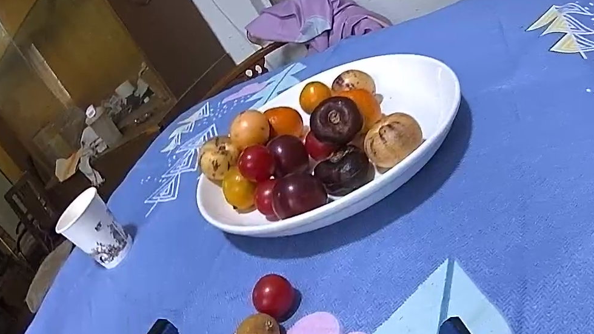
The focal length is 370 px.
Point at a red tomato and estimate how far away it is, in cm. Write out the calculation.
Pixel: (272, 295)
Edge pixels: (254, 287), (293, 303)
Size in the image = sqrt((293 - 254)^2 + (303 - 287)^2) = 42 px
Real size ≈ 2.7 cm
Depth = focal length * real size / size in the image = 370 * 2.7 / 42 = 23.8 cm
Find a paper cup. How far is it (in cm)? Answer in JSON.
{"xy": [87, 223], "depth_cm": 37.3}
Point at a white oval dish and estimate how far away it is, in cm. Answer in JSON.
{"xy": [420, 87], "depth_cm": 32.7}
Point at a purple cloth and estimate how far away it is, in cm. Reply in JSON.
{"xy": [319, 19], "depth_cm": 98.9}
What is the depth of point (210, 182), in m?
0.362
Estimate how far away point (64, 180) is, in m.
1.452
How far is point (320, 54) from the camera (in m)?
0.550
